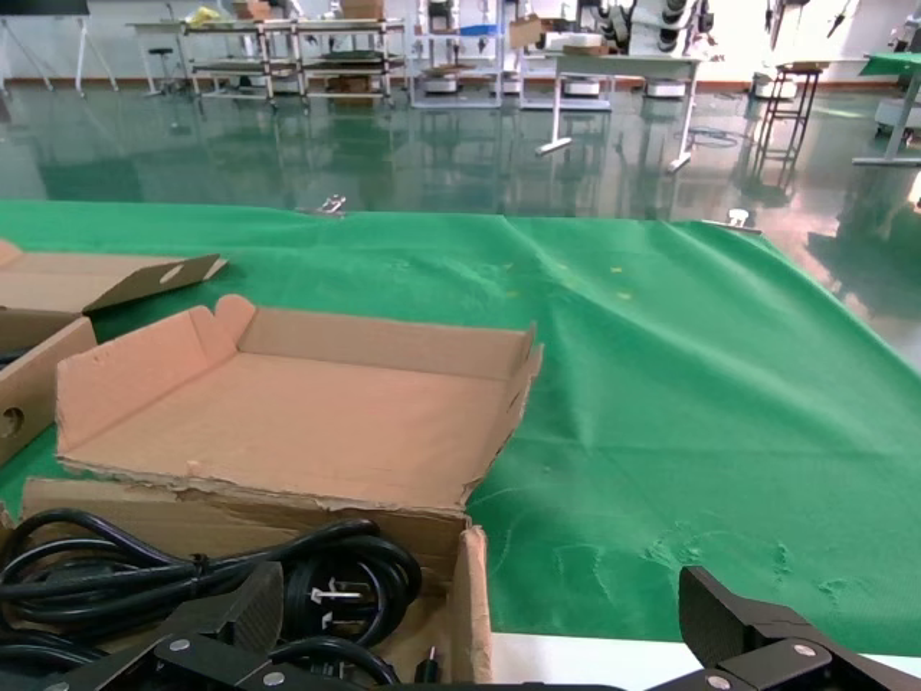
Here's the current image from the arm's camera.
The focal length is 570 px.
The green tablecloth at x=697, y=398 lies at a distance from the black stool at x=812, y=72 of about 468.1 cm.
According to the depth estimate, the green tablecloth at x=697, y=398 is 40.2 cm from the camera.
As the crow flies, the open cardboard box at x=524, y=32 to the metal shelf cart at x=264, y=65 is 306.3 cm.
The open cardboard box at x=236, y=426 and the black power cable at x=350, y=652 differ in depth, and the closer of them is the black power cable.
